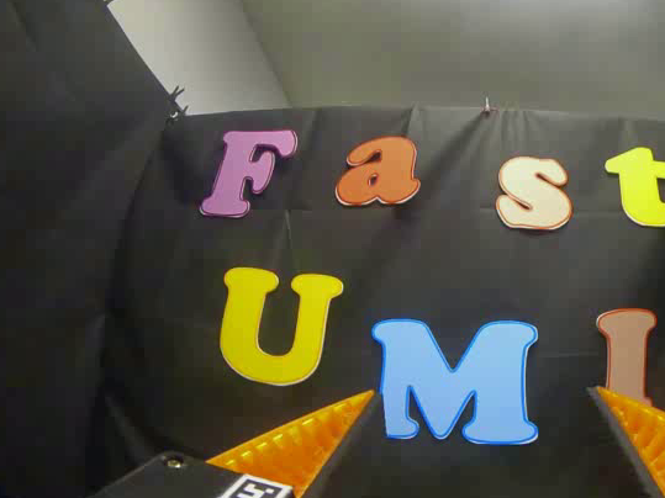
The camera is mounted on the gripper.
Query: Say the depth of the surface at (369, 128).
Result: Roughly 35.7 in.
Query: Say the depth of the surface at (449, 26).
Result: Roughly 51.3 in.
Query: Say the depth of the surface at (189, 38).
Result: Roughly 45.8 in.
